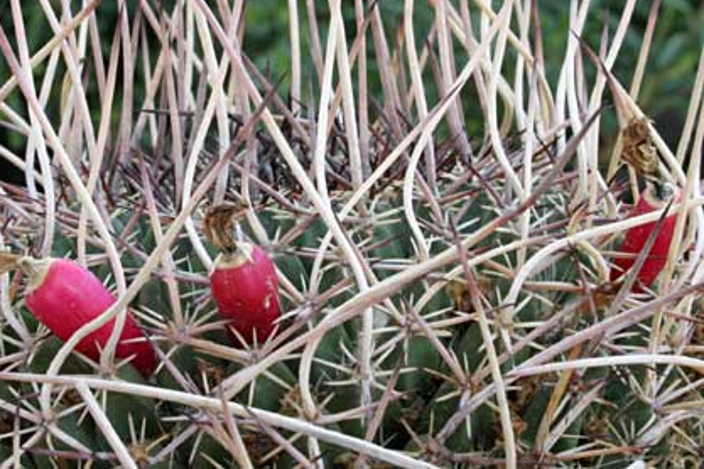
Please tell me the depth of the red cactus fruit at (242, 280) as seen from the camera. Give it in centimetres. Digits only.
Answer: 29.6
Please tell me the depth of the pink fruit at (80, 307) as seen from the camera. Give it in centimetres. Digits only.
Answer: 29.9
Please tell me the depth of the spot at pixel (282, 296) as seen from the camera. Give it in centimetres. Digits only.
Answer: 30.8
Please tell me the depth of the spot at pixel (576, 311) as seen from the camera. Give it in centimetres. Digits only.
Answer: 30.9
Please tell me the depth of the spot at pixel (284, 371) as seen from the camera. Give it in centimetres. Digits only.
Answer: 30.1
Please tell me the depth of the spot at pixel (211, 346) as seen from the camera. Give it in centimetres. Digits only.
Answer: 30.1
